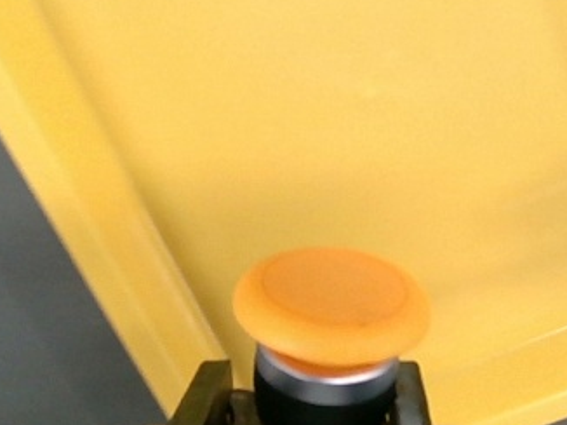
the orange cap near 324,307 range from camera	0.13 m.
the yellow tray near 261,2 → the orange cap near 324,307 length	0.16 m.
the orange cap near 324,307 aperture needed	0.04 m.
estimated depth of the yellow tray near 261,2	0.26 m.
